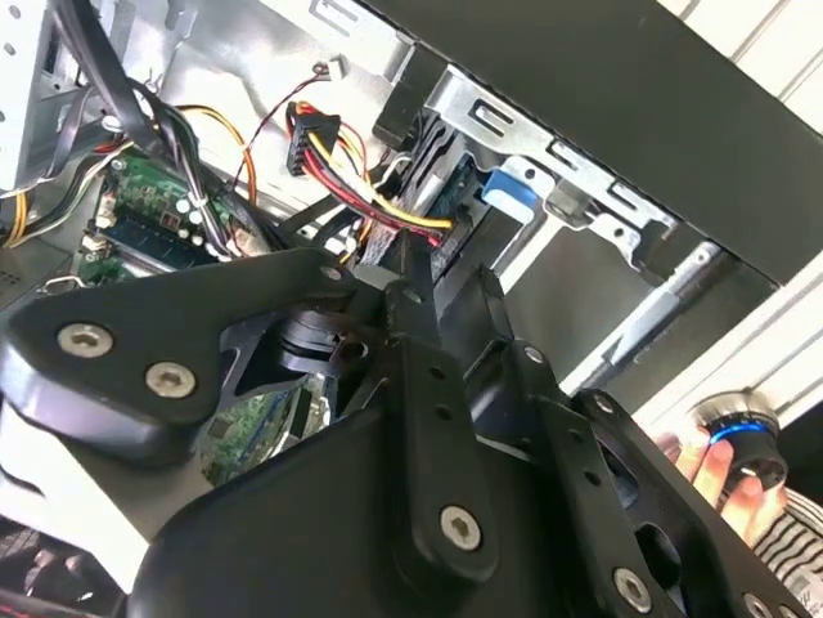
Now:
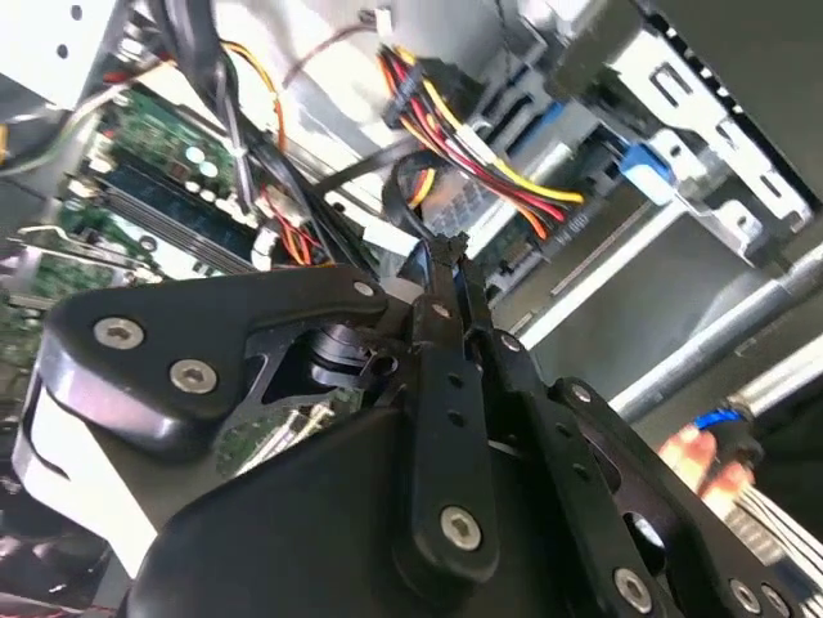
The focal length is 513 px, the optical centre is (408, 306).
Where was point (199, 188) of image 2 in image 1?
[189, 234]
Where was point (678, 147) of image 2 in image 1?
[531, 170]
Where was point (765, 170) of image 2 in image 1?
[611, 186]
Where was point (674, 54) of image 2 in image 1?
[486, 92]
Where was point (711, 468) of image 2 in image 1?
[727, 480]
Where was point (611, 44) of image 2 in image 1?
[425, 90]
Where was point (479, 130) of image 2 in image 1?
[396, 165]
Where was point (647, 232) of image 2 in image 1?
[530, 249]
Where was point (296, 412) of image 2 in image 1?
[287, 433]
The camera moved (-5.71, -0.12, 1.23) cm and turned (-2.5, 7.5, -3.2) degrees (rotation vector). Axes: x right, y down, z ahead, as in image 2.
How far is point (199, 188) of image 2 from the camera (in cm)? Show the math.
In image 1: (189, 234)
Lens distortion: small
Without the rotation = (189, 234) rotated by (2.5, -7.5, 3.2) degrees = (108, 190)
Shift in x = 108 − 199 = -91 px
Pixels from centre = 108 − 408 = -300 px
Depth = (focal length × move right − pixels from centre × move ahead) / shift = (513 × (-5.71) − (-300) × 1.23) / (-91) = (-2929.23 − (-369)) / (-91) = -2560.23 / (-91) = 28.1 cm
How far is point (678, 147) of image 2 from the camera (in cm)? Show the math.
In image 1: (531, 170)
Lens distortion: small
Without the rotation = (531, 170) rotated by (2.5, -7.5, 3.2) degrees = (471, 154)
Shift in x = 471 − 678 = -207 px
Pixels from centre = 471 − 408 = 63 px
Depth = (focal length × move right − pixels from centre × move ahead) / shift = (513 × (-5.71) − 63 × 1.23) / (-207) = (-2929.23 − 77.49) / (-207) = -3006.72 / (-207) = 14.5 cm
